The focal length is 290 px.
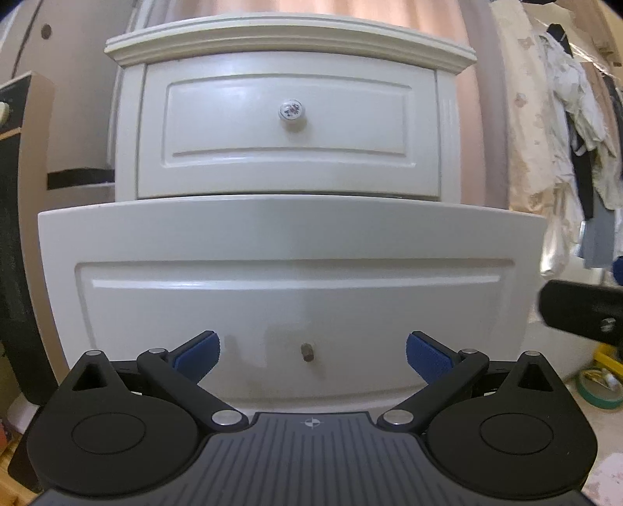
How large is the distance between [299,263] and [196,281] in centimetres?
6.3

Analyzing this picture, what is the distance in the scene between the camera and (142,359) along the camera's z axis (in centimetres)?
8.3

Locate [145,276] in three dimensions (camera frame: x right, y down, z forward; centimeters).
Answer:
(-10.4, 0.7, 16.0)

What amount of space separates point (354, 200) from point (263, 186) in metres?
0.20

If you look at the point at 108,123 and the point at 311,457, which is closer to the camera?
the point at 311,457

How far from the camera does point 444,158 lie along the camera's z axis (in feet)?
1.16

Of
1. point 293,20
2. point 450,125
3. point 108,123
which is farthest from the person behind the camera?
point 108,123

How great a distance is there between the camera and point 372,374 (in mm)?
192

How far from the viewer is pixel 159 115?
0.30 meters

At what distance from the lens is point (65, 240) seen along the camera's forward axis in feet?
0.48

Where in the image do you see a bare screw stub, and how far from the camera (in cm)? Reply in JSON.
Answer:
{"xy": [308, 352], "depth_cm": 17.6}

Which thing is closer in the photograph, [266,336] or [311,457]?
[311,457]

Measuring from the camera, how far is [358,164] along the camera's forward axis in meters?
0.34

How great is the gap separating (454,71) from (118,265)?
1.524ft

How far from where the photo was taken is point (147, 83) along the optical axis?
0.941 feet

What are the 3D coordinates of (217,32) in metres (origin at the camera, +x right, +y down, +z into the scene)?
(-0.117, -0.285, 0.260)

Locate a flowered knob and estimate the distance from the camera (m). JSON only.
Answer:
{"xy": [290, 110], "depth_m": 0.301}

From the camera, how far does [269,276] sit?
0.17 metres

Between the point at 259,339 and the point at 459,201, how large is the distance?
33.7 centimetres
